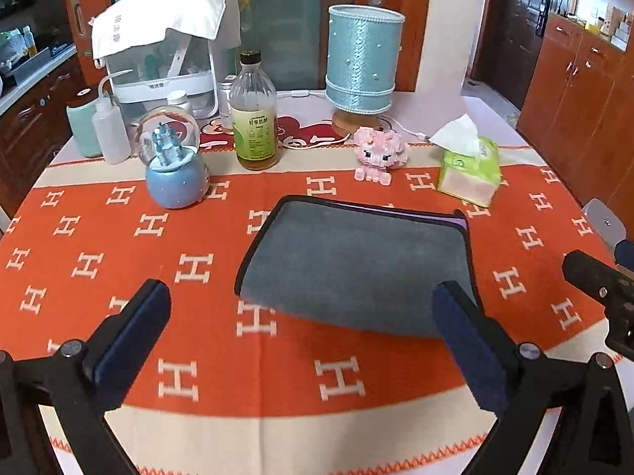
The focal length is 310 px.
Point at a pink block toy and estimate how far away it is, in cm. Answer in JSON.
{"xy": [378, 153], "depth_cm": 47.5}
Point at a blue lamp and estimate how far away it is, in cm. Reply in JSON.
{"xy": [363, 59], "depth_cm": 48.2}
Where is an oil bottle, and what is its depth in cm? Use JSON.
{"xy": [254, 115], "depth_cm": 44.8}
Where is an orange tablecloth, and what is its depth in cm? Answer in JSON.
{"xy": [97, 257], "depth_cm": 38.5}
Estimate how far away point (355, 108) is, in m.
0.541
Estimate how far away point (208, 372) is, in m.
0.284
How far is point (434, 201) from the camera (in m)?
0.474
